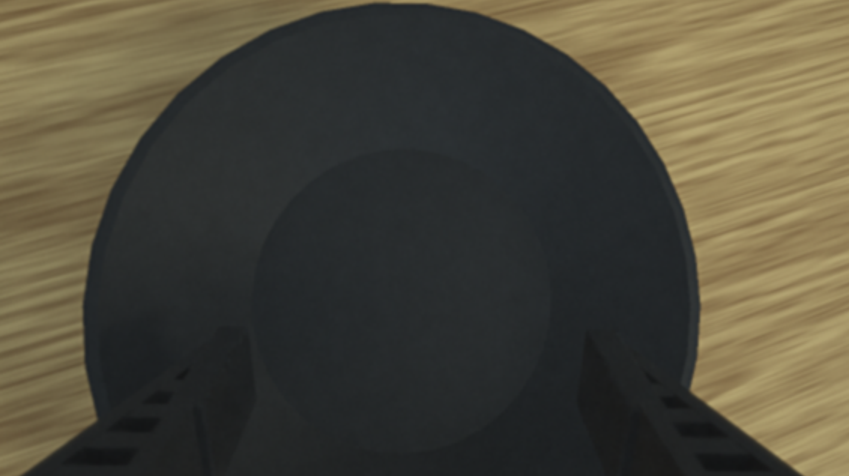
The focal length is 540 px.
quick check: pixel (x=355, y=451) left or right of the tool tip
Left
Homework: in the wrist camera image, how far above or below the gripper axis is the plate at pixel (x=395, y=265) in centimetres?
Up by 0.9 centimetres
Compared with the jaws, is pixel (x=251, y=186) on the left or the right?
Left
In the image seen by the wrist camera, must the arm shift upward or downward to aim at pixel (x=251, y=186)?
Up
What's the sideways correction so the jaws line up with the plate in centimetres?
Left by 0.6 centimetres
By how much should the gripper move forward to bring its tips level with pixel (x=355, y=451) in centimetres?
1.2 centimetres
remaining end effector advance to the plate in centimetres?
3.4 centimetres
